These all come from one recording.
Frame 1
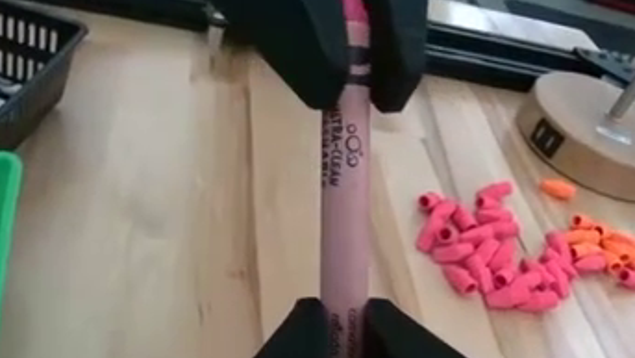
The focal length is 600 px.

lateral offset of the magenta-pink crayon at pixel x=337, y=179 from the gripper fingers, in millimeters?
3 millimetres left

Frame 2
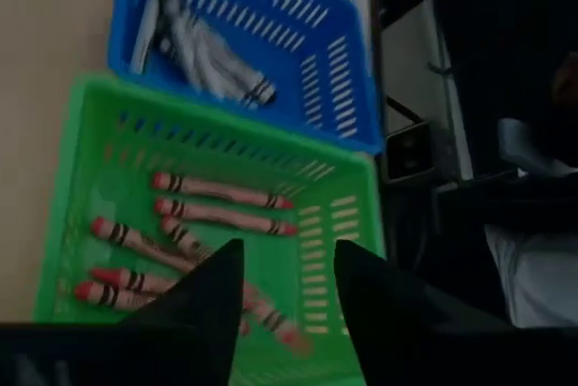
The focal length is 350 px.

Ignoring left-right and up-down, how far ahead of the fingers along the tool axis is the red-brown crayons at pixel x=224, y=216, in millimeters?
roughly 77 millimetres

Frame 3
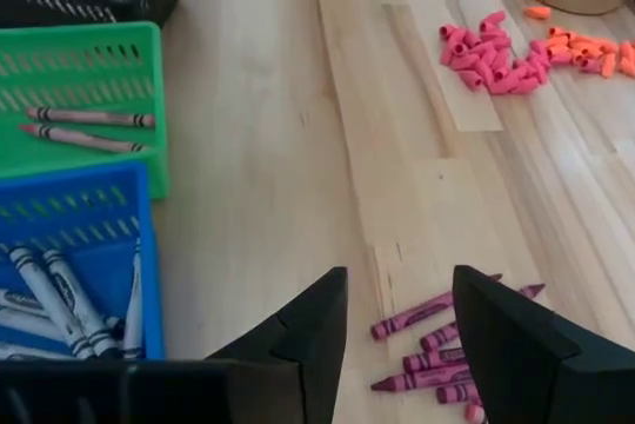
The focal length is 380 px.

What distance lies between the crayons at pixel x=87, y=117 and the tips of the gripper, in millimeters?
roughly 270 millimetres

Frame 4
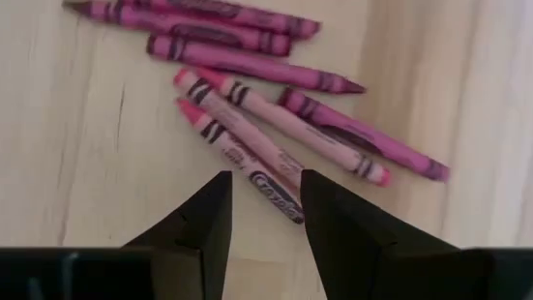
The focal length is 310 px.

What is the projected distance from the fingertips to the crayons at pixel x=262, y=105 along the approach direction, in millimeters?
roughly 29 millimetres

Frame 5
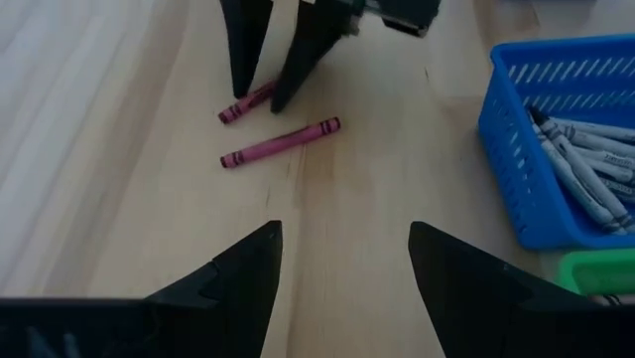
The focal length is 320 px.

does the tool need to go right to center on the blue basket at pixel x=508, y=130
yes

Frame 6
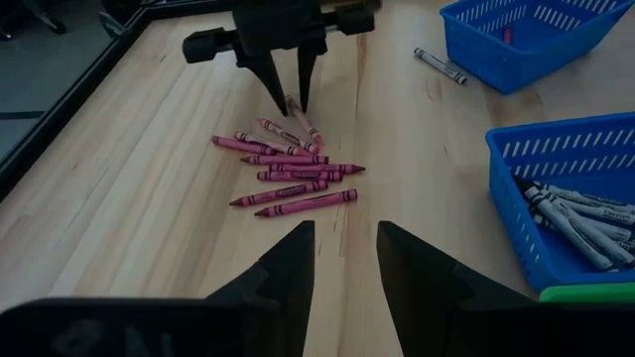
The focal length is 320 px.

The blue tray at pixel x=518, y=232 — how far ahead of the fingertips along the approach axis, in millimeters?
roughly 89 millimetres

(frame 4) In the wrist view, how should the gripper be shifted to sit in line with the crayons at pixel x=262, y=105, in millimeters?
2 millimetres left and 19 millimetres up

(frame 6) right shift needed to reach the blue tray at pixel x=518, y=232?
yes

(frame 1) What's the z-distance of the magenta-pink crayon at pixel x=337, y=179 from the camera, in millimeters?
roughly 105 millimetres

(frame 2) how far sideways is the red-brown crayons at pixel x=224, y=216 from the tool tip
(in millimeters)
30 millimetres left

